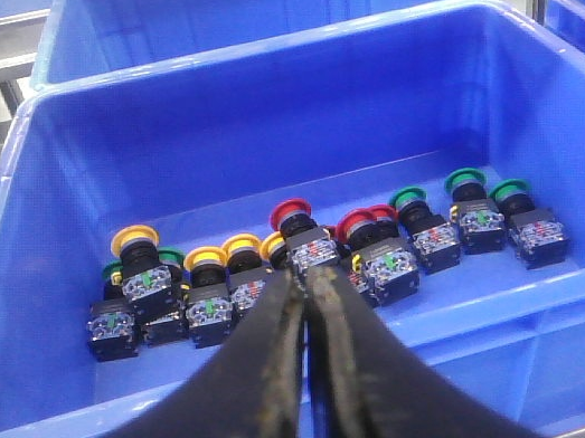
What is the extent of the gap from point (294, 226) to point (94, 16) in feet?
1.52

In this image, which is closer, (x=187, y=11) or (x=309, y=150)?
(x=309, y=150)

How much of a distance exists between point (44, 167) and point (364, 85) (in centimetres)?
28.7

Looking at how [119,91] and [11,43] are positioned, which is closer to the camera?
[119,91]

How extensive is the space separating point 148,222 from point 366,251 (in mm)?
242

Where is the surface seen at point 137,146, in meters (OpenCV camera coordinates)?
(-0.142, -0.066, 0.503)

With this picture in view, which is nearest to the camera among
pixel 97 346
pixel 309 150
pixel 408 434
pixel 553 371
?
pixel 408 434

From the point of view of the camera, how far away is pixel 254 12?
76.5 cm

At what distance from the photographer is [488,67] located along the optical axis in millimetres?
507

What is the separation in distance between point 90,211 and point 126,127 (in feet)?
0.30

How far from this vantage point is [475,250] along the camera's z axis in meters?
0.48

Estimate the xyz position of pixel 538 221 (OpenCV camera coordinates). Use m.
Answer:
(0.204, 0.002, 0.455)

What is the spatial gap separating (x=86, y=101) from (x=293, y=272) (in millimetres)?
226

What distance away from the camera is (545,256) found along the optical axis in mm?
450

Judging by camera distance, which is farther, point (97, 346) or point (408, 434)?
point (97, 346)

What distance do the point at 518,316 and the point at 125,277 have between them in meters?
0.29

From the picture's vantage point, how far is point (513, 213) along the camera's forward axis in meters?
0.47

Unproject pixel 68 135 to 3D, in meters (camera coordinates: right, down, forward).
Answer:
(-0.193, -0.072, 0.476)

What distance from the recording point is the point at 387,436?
64 mm

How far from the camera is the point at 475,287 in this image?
0.45 m

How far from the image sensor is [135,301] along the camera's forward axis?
0.41 metres

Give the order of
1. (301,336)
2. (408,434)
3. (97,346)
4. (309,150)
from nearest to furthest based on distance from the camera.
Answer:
(408,434) < (301,336) < (97,346) < (309,150)

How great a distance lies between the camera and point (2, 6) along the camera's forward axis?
1.33 m
